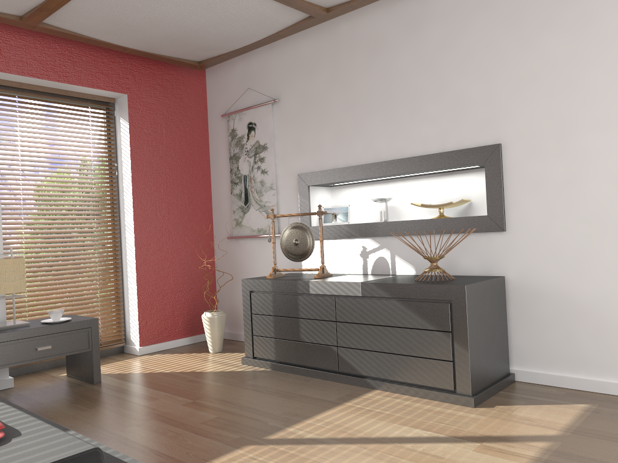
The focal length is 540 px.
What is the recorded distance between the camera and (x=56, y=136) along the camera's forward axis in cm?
411

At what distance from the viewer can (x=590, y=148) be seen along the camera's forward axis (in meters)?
2.79

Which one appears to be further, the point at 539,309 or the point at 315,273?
the point at 315,273

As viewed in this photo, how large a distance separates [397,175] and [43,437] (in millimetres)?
2619

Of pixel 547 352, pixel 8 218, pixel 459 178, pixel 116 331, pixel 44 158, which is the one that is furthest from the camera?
pixel 116 331

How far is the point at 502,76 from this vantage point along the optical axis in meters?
3.09

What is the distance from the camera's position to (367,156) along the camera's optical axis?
3.74 metres

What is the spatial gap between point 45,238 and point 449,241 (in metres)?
2.89

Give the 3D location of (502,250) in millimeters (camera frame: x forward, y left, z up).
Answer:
(3117, -1126, -111)

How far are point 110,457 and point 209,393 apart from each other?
1.36 meters

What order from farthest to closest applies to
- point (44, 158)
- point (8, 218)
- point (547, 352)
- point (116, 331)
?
point (116, 331) > point (44, 158) > point (8, 218) > point (547, 352)

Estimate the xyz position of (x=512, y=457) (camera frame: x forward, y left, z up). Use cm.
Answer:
(207, -78, -87)

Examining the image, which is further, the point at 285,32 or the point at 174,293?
the point at 174,293

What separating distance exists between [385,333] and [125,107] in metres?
2.82

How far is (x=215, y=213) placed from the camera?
4.88 metres

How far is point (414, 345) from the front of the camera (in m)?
2.88

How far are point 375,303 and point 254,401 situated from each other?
0.86 meters

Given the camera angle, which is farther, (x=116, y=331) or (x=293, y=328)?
(x=116, y=331)

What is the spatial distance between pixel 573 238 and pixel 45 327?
121 inches

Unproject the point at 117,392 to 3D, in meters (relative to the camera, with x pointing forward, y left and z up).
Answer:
(3.25, 1.16, -0.98)

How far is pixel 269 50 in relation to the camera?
435 centimetres

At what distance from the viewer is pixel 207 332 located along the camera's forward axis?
420 cm

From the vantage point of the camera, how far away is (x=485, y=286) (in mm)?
2851
